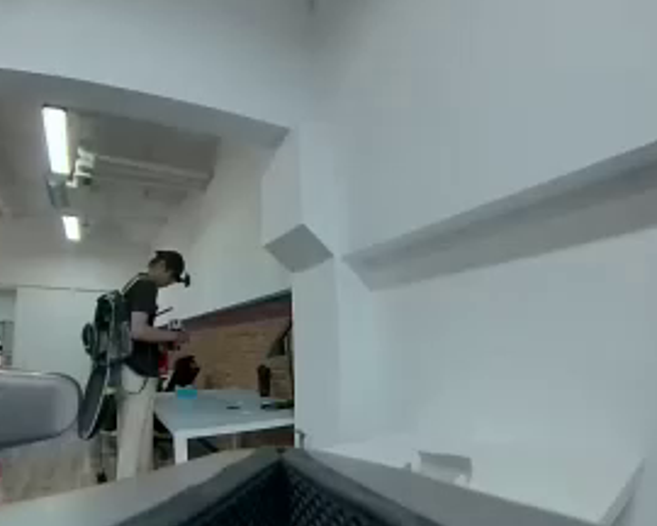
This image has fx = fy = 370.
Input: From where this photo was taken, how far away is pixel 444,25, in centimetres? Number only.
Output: 120.7
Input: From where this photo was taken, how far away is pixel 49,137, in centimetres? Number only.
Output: 248.5
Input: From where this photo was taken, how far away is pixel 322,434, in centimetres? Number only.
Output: 154.5
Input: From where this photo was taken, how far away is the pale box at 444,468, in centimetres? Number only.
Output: 82.3
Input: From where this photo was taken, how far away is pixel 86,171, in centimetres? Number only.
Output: 298.3
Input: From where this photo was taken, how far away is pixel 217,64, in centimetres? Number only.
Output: 157.7
